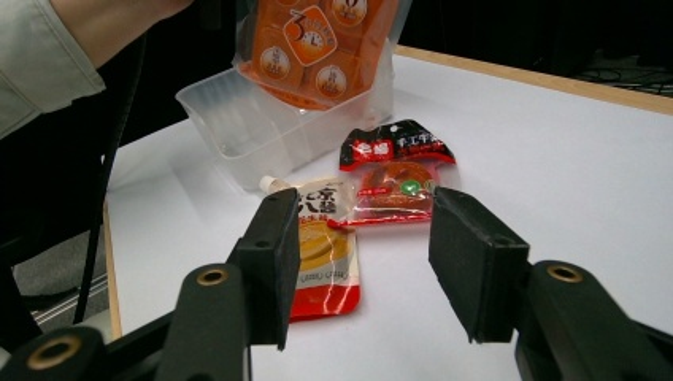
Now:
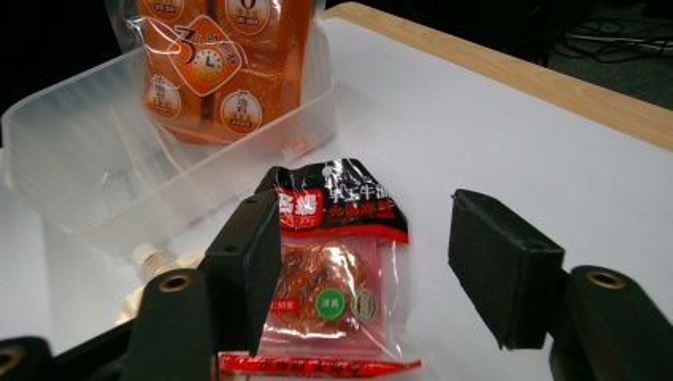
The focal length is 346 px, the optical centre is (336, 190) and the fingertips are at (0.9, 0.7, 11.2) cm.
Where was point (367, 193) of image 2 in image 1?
[424, 139]
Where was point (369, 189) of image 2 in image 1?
[425, 136]
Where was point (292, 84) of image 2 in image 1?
[370, 65]
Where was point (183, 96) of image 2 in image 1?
[291, 63]
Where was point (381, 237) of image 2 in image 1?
[436, 161]
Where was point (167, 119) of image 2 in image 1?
[275, 80]
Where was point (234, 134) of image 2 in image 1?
[323, 97]
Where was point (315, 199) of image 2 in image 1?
[386, 145]
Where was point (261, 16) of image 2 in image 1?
[358, 14]
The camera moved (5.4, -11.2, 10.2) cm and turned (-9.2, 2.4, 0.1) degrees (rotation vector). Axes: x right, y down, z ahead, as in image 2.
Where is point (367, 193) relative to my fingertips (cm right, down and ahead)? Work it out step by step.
Match in image 1: (424, 139)
Lens distortion: small
Without the rotation = (424, 139) rotated by (9.2, -2.4, -0.1) degrees = (412, 81)
Shift in y = 81 − 193 = -112 px
Pixels from centre = 81 − 190 = -109 px
Depth = (focal length × move down − pixels from centre × move ahead) / shift = (346 × (-11.2) − (-109) × 10.2) / (-112) = (-3875.2 − (-1111.8)) / (-112) = -2763.4 / (-112) = 24.7 cm
Right of the camera = (x − centre x) × depth / focal length = (367 − 336) × 24.7 / 346 = 2.2 cm
Down from the camera = (y − centre y) × depth / focal length = (193 − 190) × 24.7 / 346 = 0.2 cm
From the fingertips = (right, down, depth) − fingertips = (2.2, 0.2, 24.7) − (0.9, 0.7, 11.2) = (1.3, -0.5, 13.5) cm
Between the fingers? no
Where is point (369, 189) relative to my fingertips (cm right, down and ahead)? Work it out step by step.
Match in image 1: (425, 136)
Lens distortion: small
Without the rotation = (425, 136) rotated by (9.2, -2.4, -0.1) degrees = (413, 78)
Shift in y = 78 − 189 = -111 px
Pixels from centre = 78 − 190 = -112 px
Depth = (focal length × move down − pixels from centre × move ahead) / shift = (346 × (-11.2) − (-112) × 10.2) / (-111) = (-3875.2 − (-1142.4)) / (-111) = -2732.8 / (-111) = 24.6 cm
Right of the camera = (x − centre x) × depth / focal length = (369 − 336) × 24.6 / 346 = 2.3 cm
Down from the camera = (y − centre y) × depth / focal length = (189 − 190) × 24.6 / 346 = -0.1 cm
From the fingertips = (right, down, depth) − fingertips = (2.3, -0.1, 24.6) − (0.9, 0.7, 11.2) = (1.4, -0.8, 13.4) cm
Between the fingers? no
